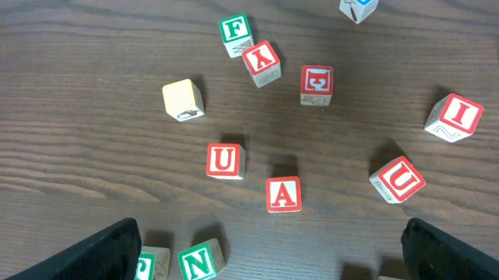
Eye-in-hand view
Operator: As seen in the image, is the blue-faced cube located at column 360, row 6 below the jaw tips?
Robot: no
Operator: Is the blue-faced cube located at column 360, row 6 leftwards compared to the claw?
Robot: no
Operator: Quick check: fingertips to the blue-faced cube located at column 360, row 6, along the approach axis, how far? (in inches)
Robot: 9.4 in
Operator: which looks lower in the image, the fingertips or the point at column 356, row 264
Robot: the point at column 356, row 264
